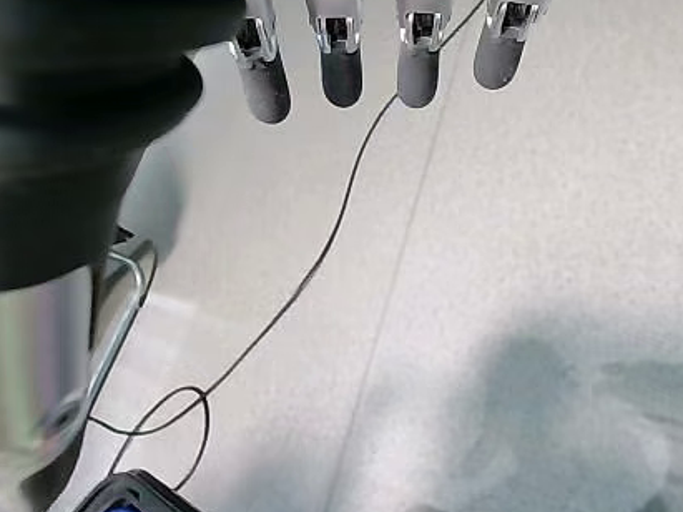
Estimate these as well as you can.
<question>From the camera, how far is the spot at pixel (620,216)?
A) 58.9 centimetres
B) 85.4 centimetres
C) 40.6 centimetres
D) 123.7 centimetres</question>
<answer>A) 58.9 centimetres</answer>
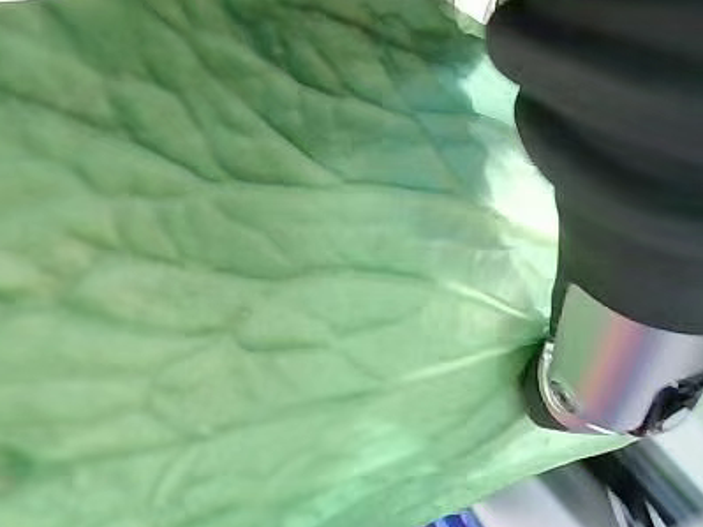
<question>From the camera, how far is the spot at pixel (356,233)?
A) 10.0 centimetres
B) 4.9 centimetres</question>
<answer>A) 10.0 centimetres</answer>
